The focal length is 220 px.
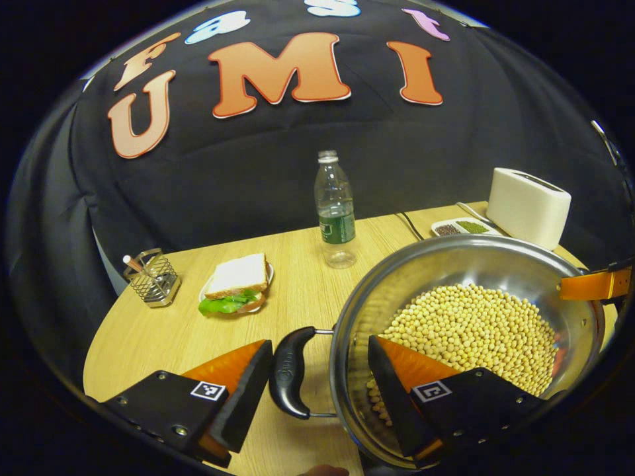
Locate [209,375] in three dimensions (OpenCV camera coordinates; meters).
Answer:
(-0.056, 0.080, 0.076)

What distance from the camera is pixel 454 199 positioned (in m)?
0.577

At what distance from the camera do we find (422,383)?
2.62 inches

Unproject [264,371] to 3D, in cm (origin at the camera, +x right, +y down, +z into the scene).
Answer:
(-3.2, 9.2, 10.1)

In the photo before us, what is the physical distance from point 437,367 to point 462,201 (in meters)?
0.688

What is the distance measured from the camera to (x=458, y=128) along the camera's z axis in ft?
1.437

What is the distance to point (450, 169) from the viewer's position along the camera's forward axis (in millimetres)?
518

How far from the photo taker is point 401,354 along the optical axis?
4.02 inches

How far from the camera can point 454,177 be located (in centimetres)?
53.1

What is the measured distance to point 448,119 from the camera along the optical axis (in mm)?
429

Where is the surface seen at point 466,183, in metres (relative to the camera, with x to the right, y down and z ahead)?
(0.477, -0.201, 0.536)

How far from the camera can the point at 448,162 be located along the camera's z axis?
19.89 inches

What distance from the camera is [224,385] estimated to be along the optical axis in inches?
2.72
